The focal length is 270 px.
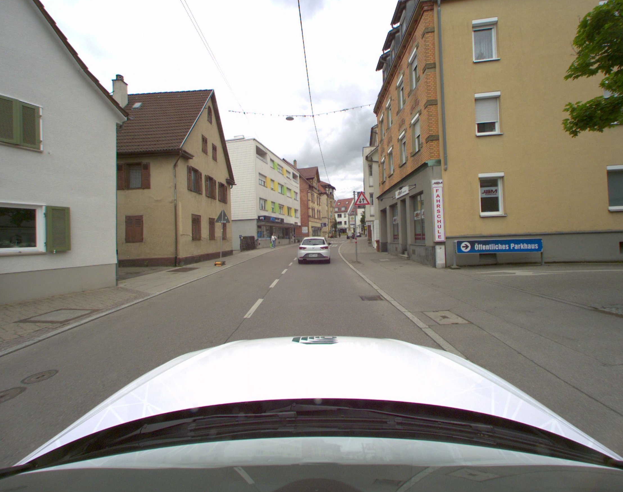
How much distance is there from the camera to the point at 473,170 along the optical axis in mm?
10894

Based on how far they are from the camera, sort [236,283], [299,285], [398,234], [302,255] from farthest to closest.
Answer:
[398,234]
[302,255]
[236,283]
[299,285]

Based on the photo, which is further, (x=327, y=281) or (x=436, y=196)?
(x=436, y=196)

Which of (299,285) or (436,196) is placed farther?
(436,196)

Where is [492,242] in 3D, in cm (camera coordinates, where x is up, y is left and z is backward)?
(12, -678, -1025)

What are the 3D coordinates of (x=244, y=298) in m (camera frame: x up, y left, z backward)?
(-1.26, 1.65, -6.74)

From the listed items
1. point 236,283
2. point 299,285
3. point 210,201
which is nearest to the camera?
point 299,285

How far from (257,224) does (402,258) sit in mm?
20839

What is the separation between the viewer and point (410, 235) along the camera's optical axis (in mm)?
13903

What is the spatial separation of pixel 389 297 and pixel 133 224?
528 inches

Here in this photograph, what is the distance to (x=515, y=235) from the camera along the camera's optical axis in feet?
35.1

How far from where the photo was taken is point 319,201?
64.9m

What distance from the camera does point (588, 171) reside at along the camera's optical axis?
33.9 feet

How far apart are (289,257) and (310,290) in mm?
11675

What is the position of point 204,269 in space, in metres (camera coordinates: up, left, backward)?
(-1.09, 5.07, -13.01)

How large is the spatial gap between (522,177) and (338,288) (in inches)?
350

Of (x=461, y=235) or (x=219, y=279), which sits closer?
(x=219, y=279)

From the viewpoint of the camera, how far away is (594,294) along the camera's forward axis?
222 inches

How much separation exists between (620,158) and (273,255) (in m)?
18.5

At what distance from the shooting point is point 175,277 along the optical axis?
1041cm

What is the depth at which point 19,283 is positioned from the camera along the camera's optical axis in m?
6.62

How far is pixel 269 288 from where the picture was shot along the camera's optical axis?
777cm

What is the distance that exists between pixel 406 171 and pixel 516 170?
488cm
